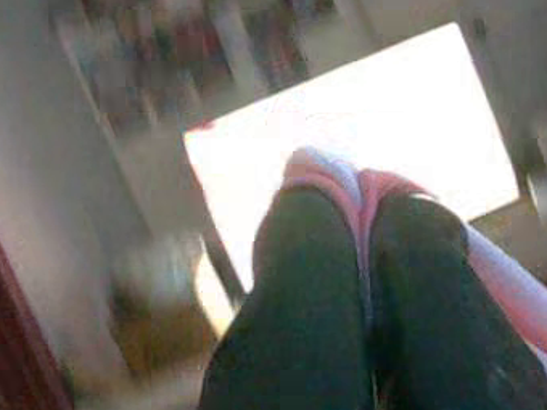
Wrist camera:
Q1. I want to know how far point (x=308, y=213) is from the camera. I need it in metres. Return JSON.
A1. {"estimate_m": 0.080}

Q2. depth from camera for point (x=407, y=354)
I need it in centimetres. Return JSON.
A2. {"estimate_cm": 6.3}

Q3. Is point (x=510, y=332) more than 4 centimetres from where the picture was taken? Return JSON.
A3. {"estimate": true}

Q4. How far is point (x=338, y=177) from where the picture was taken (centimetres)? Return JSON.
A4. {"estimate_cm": 9.1}

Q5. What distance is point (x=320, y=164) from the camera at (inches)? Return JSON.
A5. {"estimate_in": 3.6}

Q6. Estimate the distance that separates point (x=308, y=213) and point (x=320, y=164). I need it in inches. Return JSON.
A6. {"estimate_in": 0.6}

